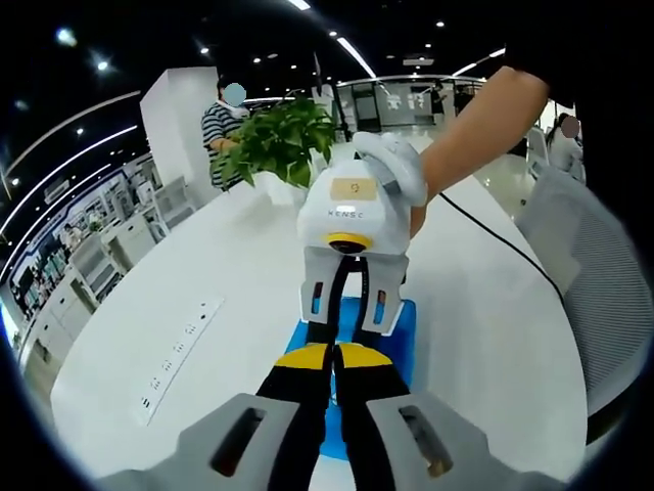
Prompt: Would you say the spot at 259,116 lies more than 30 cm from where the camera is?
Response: yes

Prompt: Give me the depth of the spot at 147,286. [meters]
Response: About 0.438 m.

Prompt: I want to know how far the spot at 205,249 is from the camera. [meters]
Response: About 0.539 m.

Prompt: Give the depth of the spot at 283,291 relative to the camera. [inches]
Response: Roughly 13.6 in.

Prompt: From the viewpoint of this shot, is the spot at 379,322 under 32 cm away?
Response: yes

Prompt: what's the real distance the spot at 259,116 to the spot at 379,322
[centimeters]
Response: They're about 65.1 cm apart.

